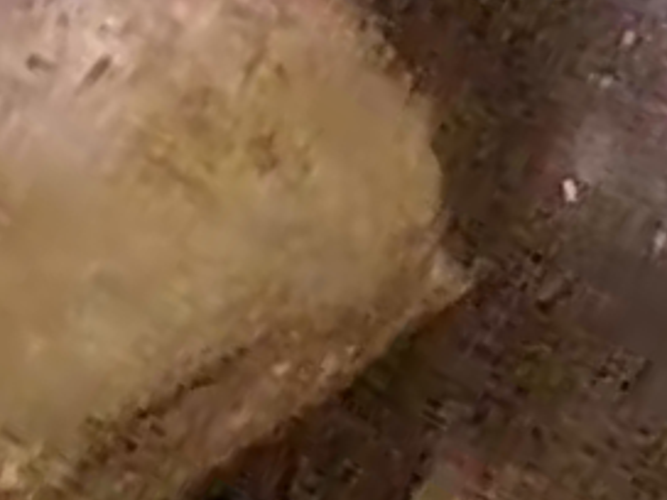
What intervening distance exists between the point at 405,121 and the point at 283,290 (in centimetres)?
6.6

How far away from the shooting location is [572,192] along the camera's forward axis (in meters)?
0.570

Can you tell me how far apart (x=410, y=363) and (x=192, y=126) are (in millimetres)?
154

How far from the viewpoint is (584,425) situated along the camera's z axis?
0.528m

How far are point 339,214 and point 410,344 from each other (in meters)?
0.108

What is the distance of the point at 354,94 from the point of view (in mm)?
483

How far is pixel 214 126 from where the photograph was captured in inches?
18.10

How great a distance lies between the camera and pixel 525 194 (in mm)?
572

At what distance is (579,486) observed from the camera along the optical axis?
0.518 metres

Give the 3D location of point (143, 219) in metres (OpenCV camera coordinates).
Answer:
(-0.056, -0.009, 0.463)

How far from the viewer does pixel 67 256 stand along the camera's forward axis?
473 millimetres

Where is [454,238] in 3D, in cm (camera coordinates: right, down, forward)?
(4.3, -0.4, 57.3)

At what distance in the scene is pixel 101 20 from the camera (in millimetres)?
476

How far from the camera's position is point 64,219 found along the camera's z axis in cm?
47.2

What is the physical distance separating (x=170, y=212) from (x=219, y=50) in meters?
0.050

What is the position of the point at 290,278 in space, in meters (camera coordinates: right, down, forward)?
(-0.013, 0.008, 0.475)
